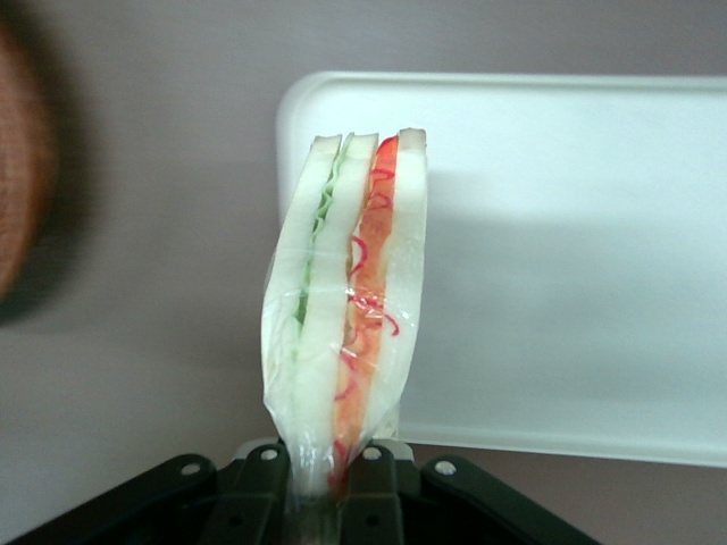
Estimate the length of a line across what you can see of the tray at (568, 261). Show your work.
Physical span ≈ 27.4 cm
Opposite edges: (499, 449), (504, 75)
Apparent span = √((504 - 499)² + (449 - 75)²) = 374 px
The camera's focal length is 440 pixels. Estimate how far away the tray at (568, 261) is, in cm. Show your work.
Depth = focal length · physical span / apparent span = 440 · 27.4 / 374 = 32.2 cm
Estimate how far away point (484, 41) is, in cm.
26.2
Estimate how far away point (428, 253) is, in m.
0.306
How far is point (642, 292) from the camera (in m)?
0.300
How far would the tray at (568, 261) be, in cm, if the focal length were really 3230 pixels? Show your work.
Depth = focal length · physical span / apparent span = 3230 · 27.4 / 374 = 236.6 cm
